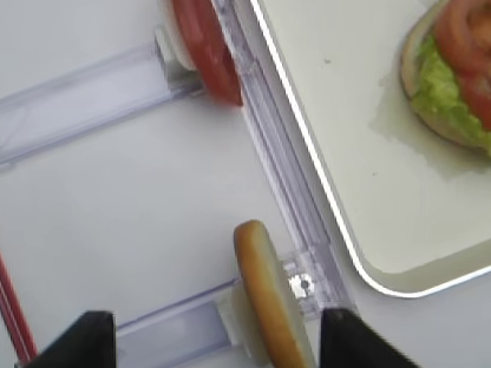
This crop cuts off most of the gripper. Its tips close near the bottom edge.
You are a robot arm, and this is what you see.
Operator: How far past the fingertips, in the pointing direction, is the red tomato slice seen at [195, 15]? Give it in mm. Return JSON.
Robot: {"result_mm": 172}
